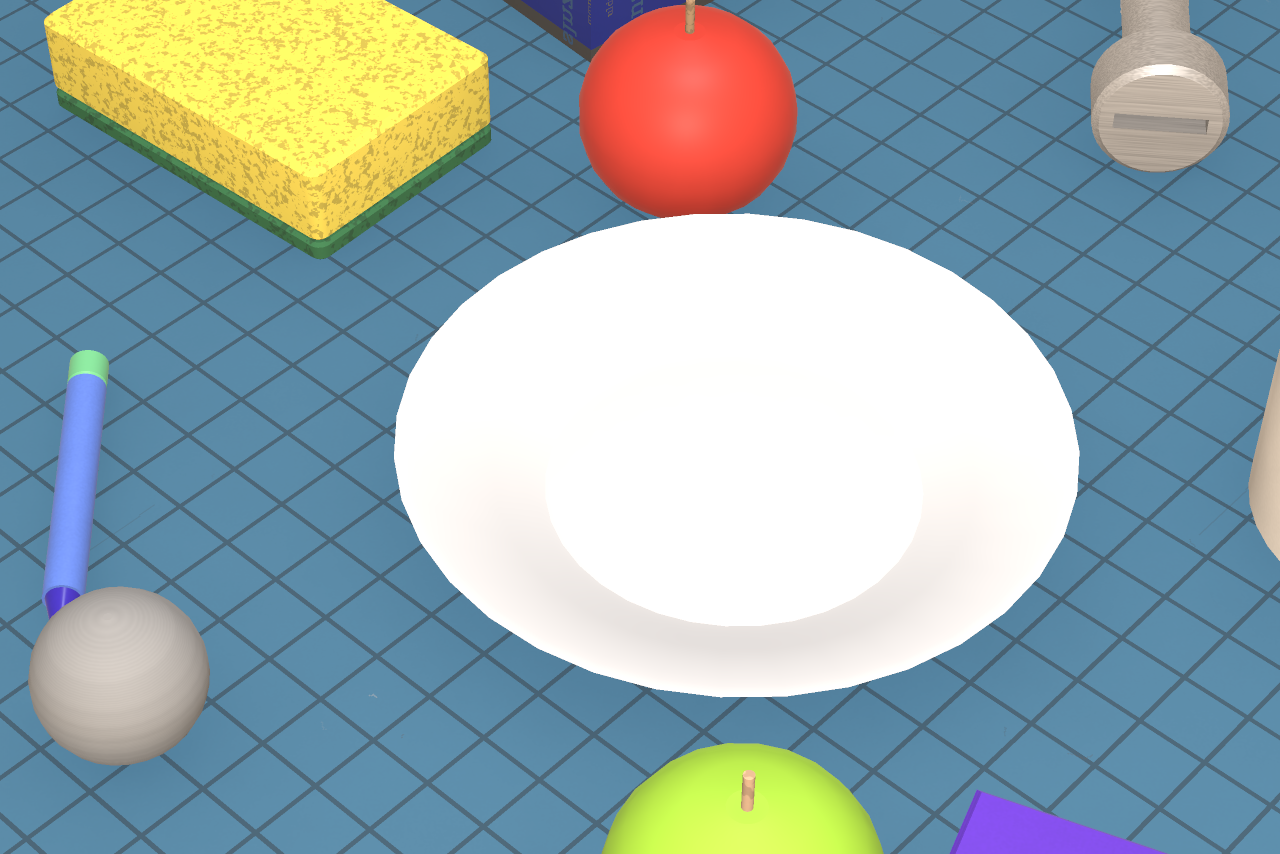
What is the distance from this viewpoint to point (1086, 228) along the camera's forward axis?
73.9 cm

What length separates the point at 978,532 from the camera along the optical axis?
64.0cm

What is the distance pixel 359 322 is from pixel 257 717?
0.14 meters

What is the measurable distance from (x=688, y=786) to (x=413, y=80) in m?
0.27

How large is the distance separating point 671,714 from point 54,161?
0.870 feet

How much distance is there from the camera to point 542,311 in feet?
2.26

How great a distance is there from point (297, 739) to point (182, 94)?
0.21 metres

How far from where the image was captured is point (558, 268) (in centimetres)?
69.5

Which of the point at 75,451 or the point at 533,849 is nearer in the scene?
the point at 533,849

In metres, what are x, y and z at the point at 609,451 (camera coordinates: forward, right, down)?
(0.670, -0.008, 0.006)

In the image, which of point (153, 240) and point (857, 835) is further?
point (153, 240)

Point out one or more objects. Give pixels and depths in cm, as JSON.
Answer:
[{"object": "sponge", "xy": [278, 102], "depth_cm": 72.5}, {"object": "plate", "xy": [736, 455], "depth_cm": 66.9}]

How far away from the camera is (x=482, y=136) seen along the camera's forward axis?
758 millimetres

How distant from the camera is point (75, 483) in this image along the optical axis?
65.2 cm

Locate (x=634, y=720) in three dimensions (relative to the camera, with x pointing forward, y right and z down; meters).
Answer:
(0.613, -0.001, 0.068)

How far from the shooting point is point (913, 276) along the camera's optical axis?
2.277ft

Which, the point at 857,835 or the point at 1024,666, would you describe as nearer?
the point at 857,835

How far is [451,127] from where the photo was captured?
29.28 inches
